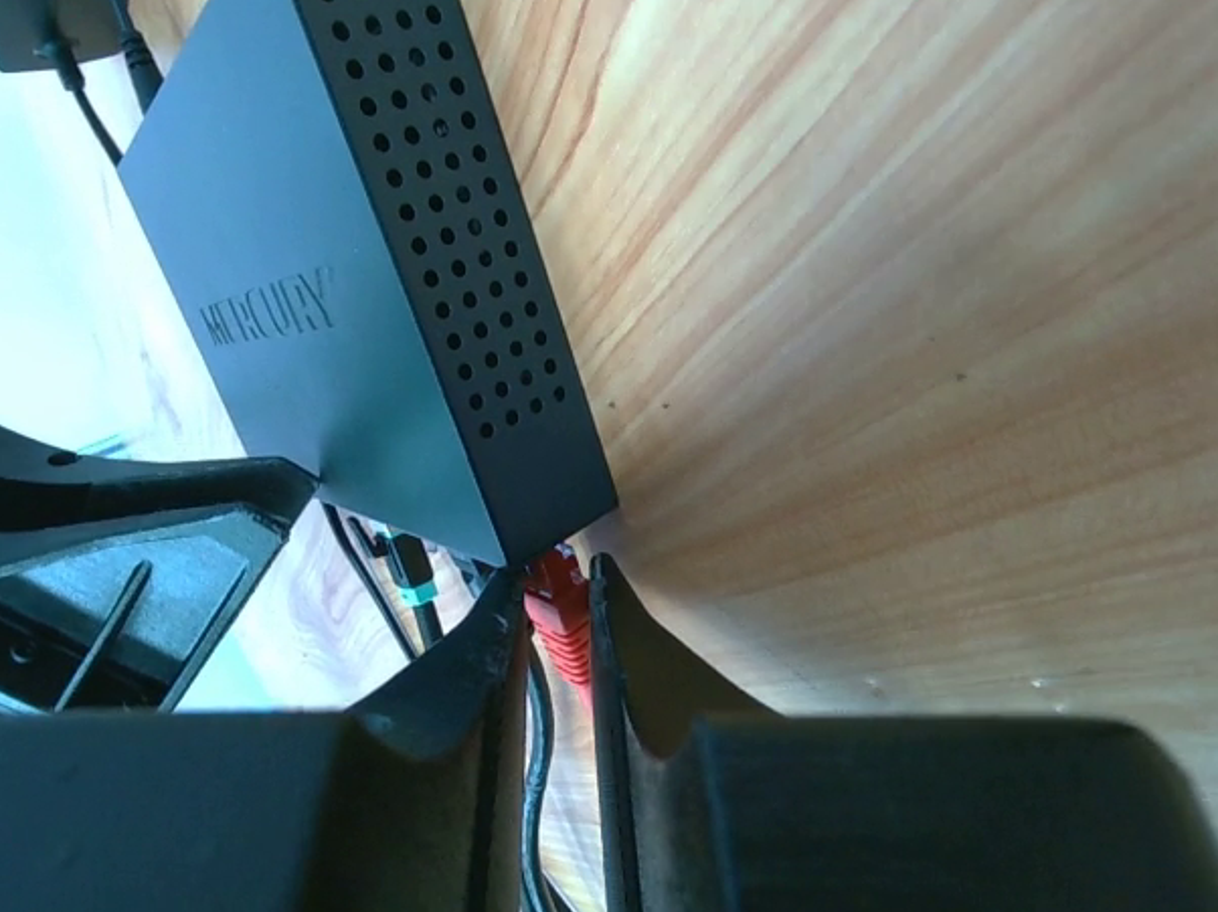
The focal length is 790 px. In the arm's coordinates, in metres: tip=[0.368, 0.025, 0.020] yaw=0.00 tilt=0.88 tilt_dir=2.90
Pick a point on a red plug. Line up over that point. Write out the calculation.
Red plug: at (563, 603)
Spot straight below the gripper: (602, 551)
Offset right in the image: about 0.006 m, ignoring height (the point only appears left of the landing spot because of the viewpoint)
Offset up in the image: about 0.000 m
Image right, in the arm's axes = (cos(yaw), sin(yaw)) = (cos(0.00), sin(0.00)) = (1.000, 0.000)
Image up, in the arm's axes = (-sin(yaw), cos(yaw)) = (0.000, 1.000)
Move = offset right * image right + offset up * image up = 0.006 * (1.000, 0.000) + 0.000 * (0.000, 1.000) = (0.006, 0.000) m
New position = tip + move = (0.368, 0.025) + (0.006, 0.000) = (0.374, 0.025) m
Length of the move = sqrt(0.006^2 + 0.000^2) = 0.006 m
Lined up to begin with (within 0.02 m)? 0.006 < 0.02, so yes
